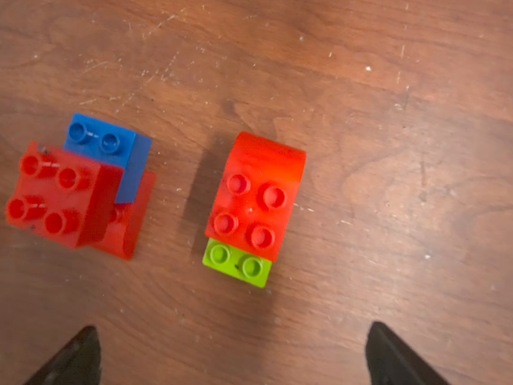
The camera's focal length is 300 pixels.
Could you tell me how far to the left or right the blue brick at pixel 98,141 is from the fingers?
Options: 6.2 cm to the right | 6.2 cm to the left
6.2 cm to the left

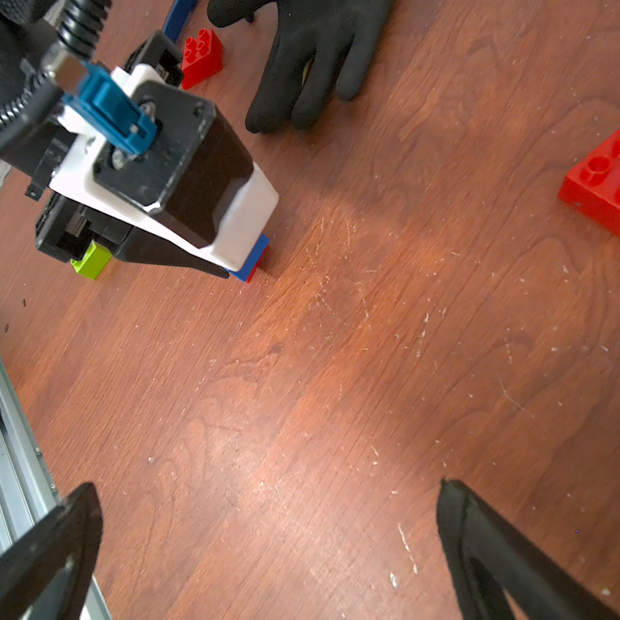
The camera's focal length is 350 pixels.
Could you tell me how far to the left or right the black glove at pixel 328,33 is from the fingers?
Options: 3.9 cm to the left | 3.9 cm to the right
3.9 cm to the right

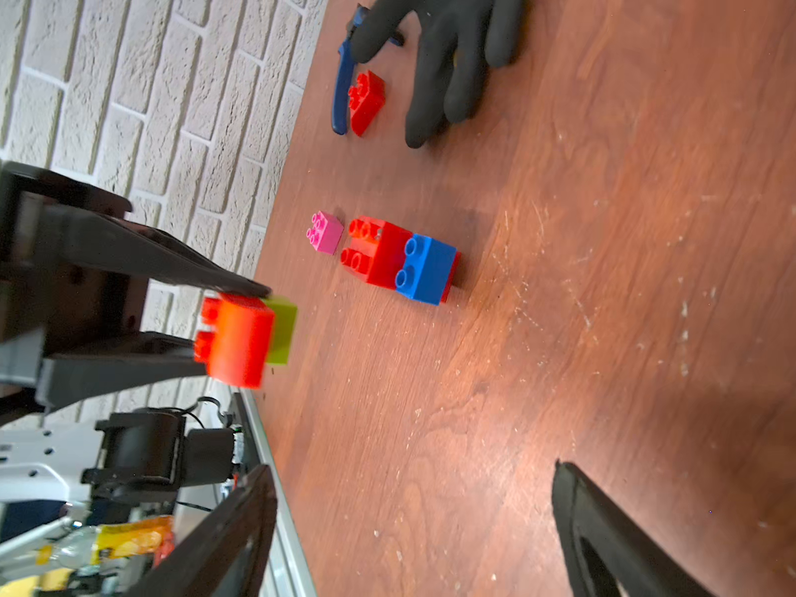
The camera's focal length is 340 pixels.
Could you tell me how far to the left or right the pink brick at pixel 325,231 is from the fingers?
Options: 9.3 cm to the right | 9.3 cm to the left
9.3 cm to the left

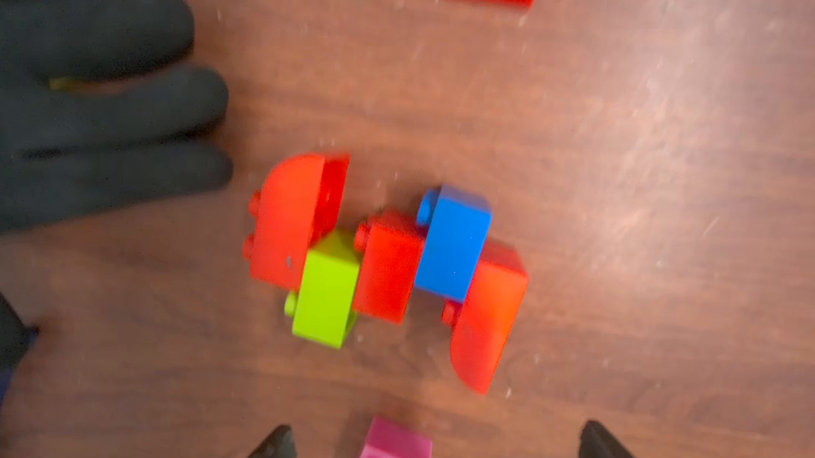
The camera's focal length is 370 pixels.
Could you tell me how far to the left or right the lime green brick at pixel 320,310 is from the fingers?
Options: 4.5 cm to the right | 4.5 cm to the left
4.5 cm to the left

